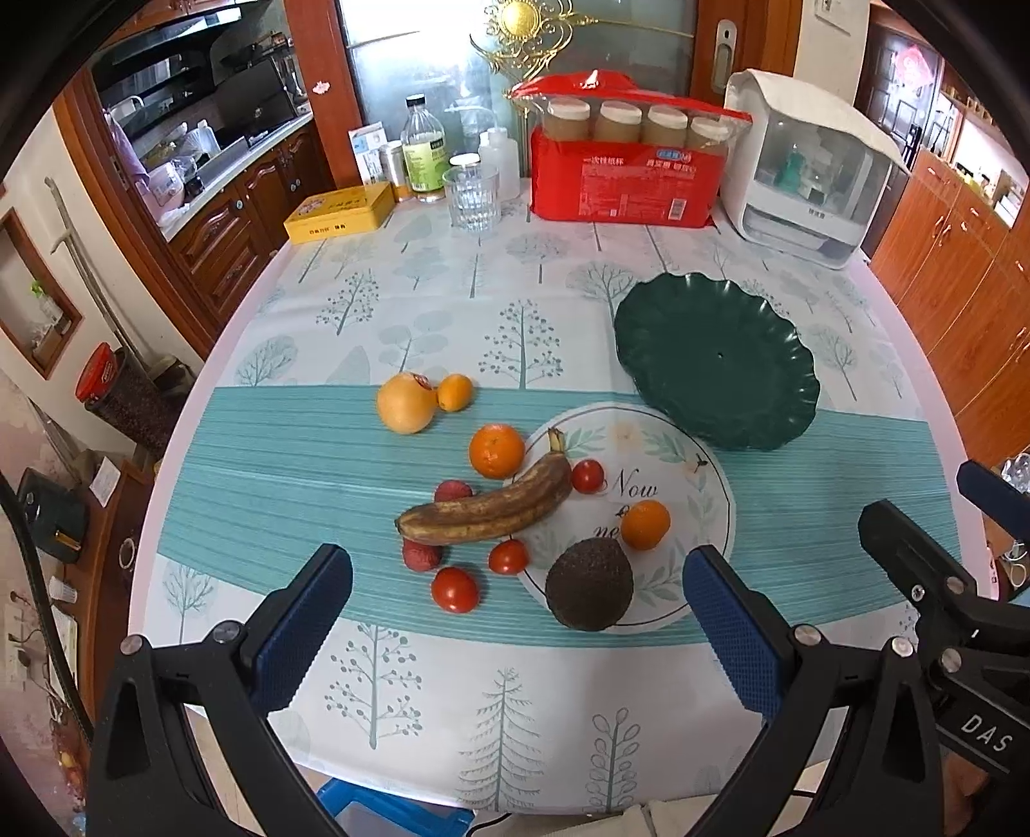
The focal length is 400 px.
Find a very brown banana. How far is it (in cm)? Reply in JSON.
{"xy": [486, 509], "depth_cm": 27.6}
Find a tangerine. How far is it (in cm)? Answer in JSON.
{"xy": [496, 449], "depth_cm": 31.2}
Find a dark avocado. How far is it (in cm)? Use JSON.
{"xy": [589, 583], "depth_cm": 24.1}
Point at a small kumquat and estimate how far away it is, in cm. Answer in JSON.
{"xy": [456, 391], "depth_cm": 35.3}
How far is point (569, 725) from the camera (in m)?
0.233
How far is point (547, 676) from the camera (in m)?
0.254
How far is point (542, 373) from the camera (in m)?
0.389
